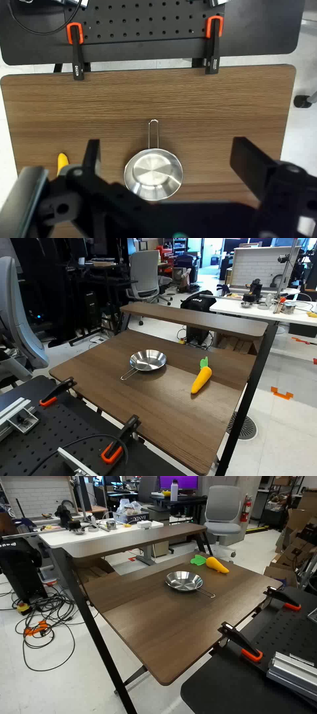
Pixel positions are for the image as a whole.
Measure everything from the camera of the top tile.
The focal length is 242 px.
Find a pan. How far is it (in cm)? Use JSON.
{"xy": [154, 171], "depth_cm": 57.4}
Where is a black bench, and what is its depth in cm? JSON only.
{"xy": [145, 51], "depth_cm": 49.0}
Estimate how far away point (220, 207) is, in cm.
9.5
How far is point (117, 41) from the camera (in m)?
0.477
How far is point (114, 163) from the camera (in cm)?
58.0
